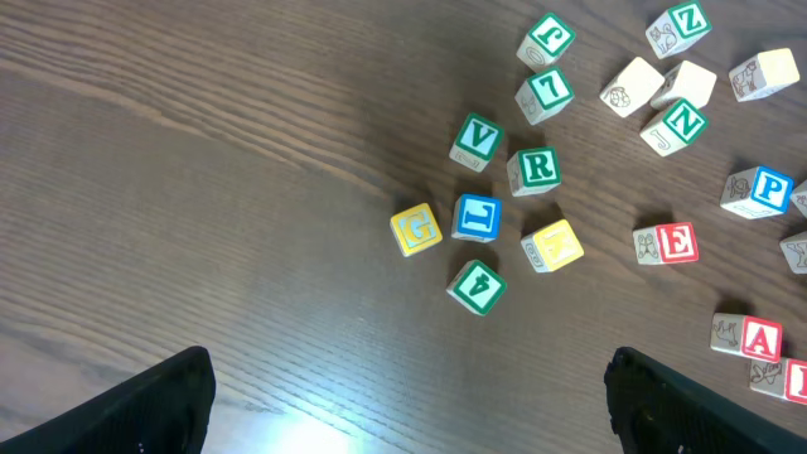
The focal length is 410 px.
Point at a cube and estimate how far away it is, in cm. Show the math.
Pixel: (477, 288)
Opposite edges: (459, 273), (495, 301)
Size in pixels = √((495 − 459)² + (301 − 273)²) = 46 px
Actual size ≈ 3.3 cm
Distance = focal length × actual size ÷ size in pixels = 410 × 3.3 ÷ 46 = 29.4 cm
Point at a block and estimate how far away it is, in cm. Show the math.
Pixel: (766, 75)
Opposite edges: (754, 56), (772, 92)
Size in pixels = √((772 − 754)² + (92 − 56)²) = 40 px
Actual size ≈ 3.3 cm
Distance = focal length × actual size ÷ size in pixels = 410 × 3.3 ÷ 40 = 33.8 cm
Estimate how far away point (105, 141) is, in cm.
32.8
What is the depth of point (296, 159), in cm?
33.3
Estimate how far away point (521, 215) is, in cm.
33.5
